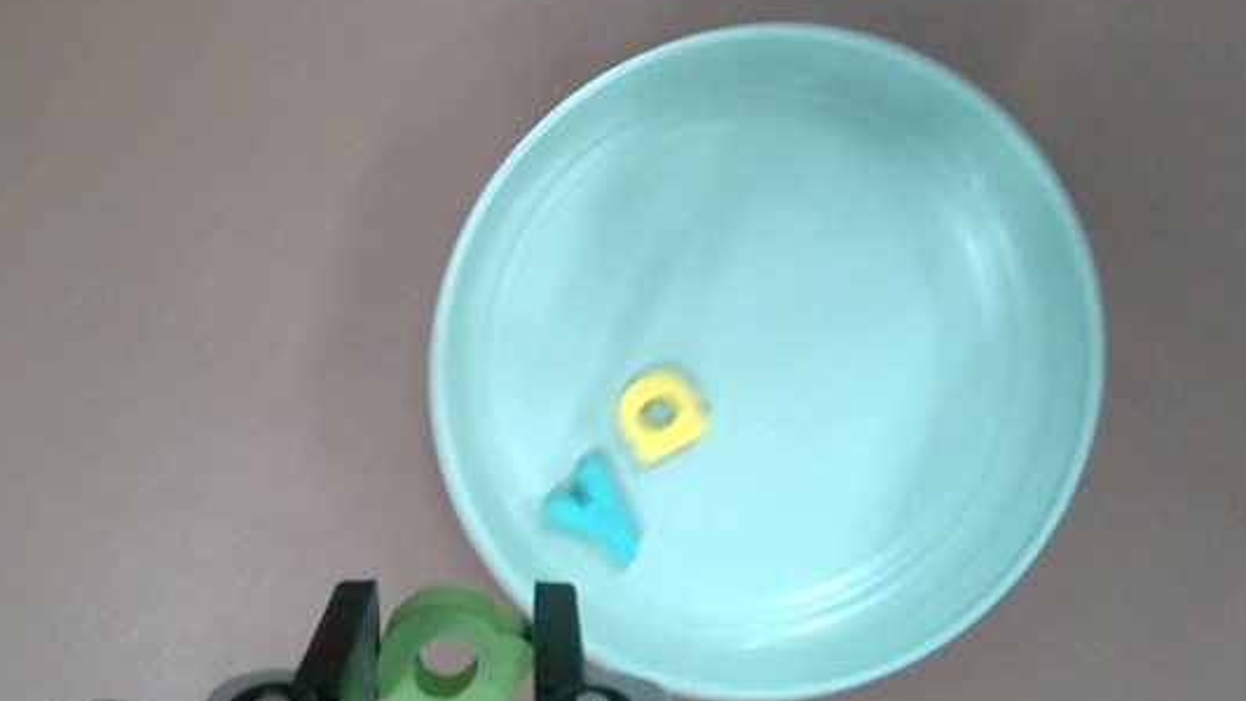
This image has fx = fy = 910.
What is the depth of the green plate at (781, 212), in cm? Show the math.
Physical size ~ 19.8 cm
Edges: (432, 363), (1101, 363)
Size in pixels = 1101 - 432 = 669 px
Depth = focal length * physical size / size in pixels = 910 * 19.8 / 669 = 26.9 cm
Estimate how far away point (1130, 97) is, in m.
0.28
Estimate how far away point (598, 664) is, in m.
0.27
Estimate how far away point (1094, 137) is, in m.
0.29
